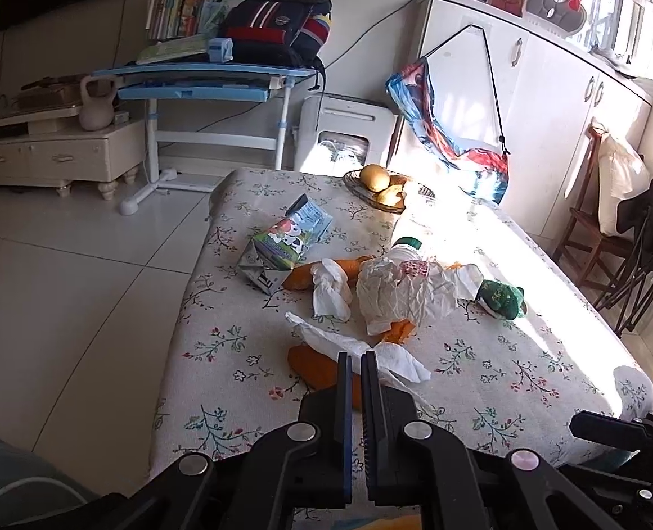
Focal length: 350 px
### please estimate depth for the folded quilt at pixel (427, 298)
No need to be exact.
I can't find the folded quilt in this picture.

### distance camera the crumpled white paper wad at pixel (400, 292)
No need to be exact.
roughly 0.27 metres

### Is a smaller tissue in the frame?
yes

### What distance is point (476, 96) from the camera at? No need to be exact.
roughly 1.13 metres

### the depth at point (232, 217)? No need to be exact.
roughly 0.42 metres

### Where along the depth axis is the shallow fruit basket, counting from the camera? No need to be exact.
roughly 0.56 metres

